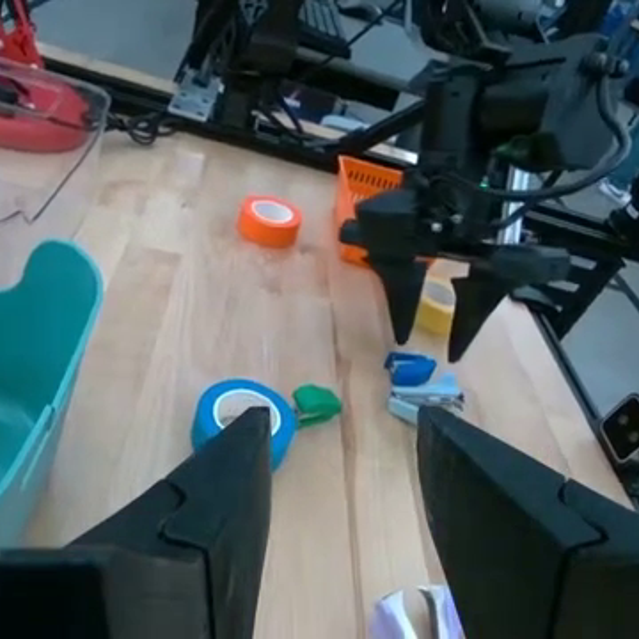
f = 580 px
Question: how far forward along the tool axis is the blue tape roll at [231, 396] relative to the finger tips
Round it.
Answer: Approx. 23 cm

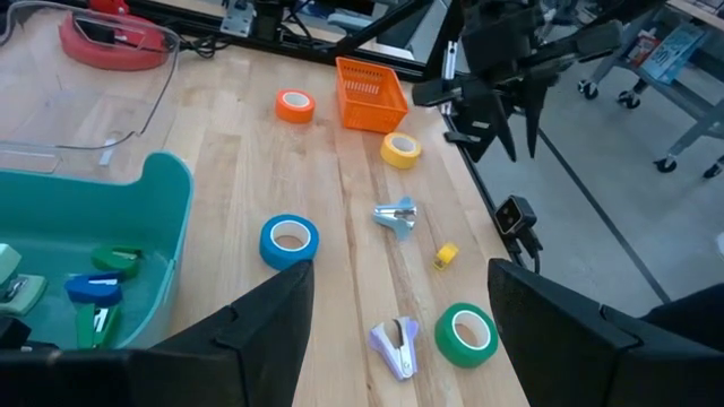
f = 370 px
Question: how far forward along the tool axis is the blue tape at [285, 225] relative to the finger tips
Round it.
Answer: Approx. 27 cm

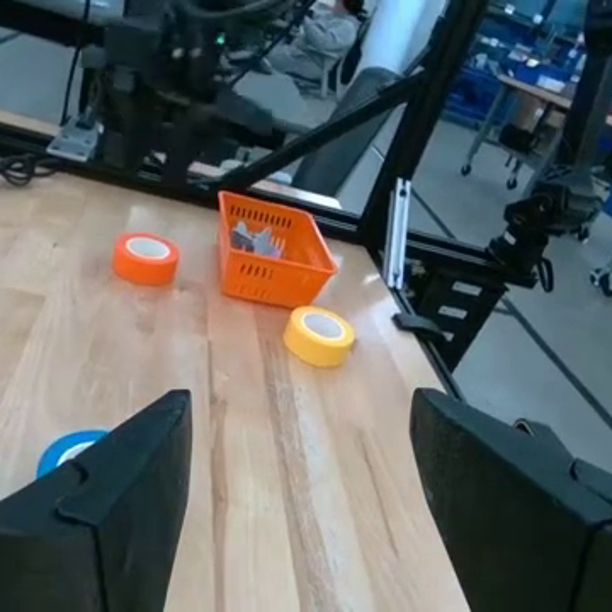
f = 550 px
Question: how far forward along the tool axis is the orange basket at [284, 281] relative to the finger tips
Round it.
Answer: Approx. 41 cm

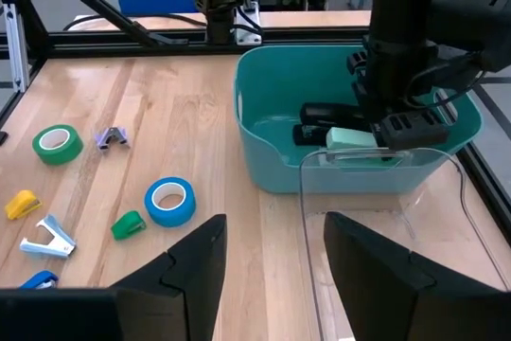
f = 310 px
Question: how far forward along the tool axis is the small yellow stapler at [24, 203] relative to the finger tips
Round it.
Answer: Approx. 25 cm

